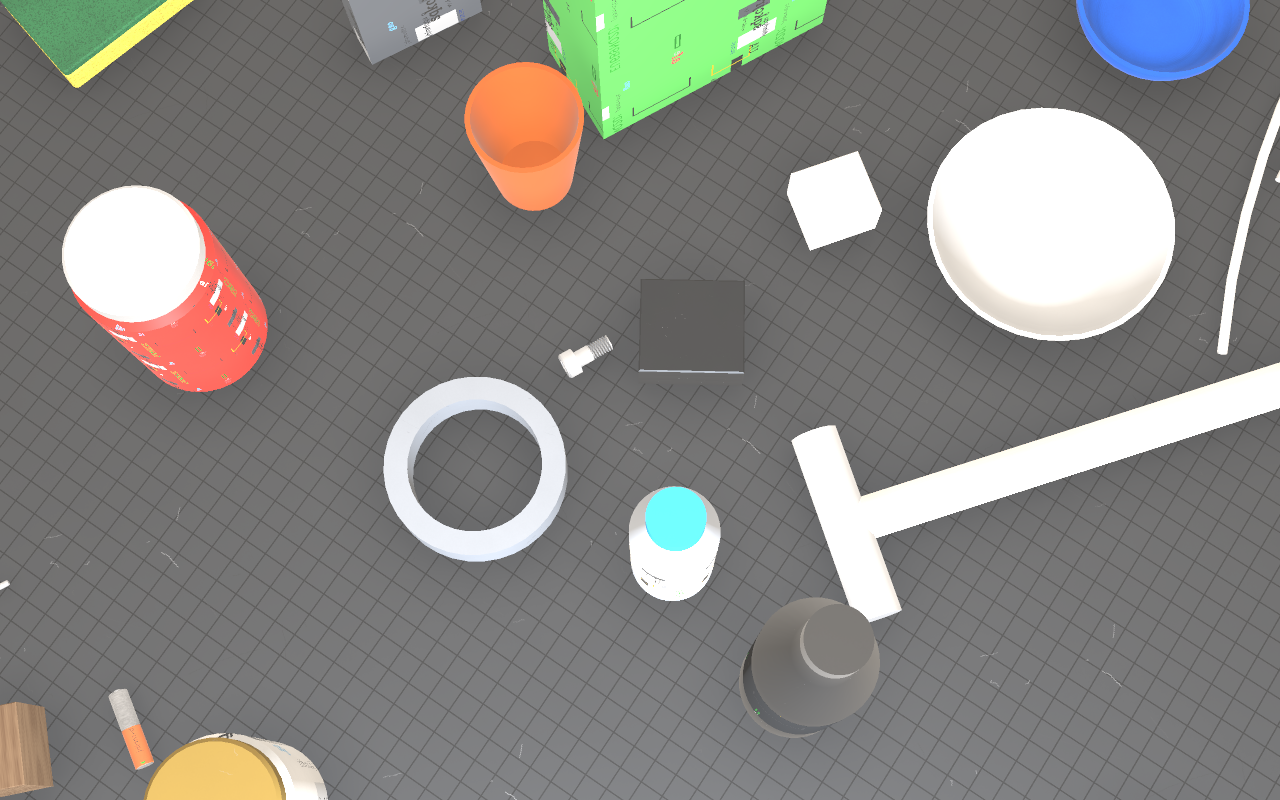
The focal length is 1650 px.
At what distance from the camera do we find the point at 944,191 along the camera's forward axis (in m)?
0.963

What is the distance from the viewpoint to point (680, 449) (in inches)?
37.51

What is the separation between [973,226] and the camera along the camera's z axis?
3.217ft

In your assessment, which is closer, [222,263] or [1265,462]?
[222,263]

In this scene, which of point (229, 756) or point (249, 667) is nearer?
point (229, 756)

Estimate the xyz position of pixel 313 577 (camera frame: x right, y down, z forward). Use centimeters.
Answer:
(-18.6, 10.1, 93.6)

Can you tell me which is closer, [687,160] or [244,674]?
[244,674]

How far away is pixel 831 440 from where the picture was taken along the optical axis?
0.928 meters

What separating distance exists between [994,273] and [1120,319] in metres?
0.080

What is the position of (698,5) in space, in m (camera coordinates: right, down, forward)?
(0.032, -0.216, 0.901)

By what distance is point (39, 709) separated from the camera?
0.909 metres

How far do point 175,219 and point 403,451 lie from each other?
184 millimetres

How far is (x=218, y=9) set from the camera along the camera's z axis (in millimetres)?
1023

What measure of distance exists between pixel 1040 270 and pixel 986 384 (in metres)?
0.077

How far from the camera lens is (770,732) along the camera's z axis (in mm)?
912

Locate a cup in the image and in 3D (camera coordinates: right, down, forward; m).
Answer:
(527,132), at (-0.067, -0.160, 0.987)

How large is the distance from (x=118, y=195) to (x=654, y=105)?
32.5 centimetres

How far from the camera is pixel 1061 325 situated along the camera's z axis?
37.42 inches
